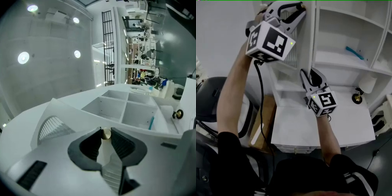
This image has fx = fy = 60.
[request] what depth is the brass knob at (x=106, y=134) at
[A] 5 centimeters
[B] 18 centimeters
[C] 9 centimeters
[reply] C
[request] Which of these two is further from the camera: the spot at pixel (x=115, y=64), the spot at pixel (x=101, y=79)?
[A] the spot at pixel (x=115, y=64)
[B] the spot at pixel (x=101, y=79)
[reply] B
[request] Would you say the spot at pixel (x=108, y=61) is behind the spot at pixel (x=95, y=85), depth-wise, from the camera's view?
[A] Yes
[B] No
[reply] B
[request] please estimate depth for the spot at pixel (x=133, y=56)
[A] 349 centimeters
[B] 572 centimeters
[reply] A
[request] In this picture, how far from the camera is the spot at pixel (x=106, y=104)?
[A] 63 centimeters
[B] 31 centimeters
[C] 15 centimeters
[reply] A
